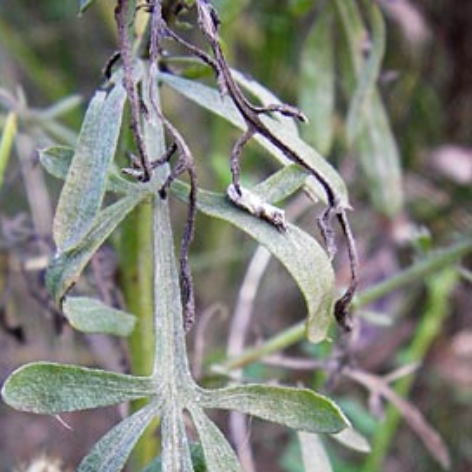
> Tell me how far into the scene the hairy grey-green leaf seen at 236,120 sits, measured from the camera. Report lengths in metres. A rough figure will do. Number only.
0.25
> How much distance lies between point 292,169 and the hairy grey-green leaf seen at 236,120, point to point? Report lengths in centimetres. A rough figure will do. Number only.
2
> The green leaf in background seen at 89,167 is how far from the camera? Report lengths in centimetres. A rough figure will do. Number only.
24
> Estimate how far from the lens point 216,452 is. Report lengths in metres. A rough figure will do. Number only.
0.23
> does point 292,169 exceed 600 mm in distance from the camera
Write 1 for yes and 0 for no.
0
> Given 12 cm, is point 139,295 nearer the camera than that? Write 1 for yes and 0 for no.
0
